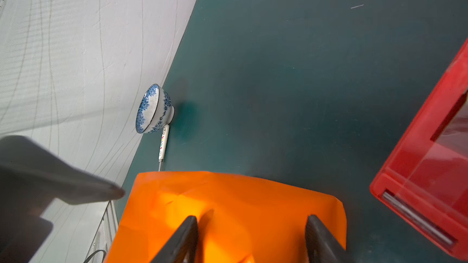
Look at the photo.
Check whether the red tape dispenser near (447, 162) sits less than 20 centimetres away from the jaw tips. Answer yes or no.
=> Yes
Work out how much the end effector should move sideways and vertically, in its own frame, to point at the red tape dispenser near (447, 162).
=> Right by 11.0 centimetres; up by 2.3 centimetres
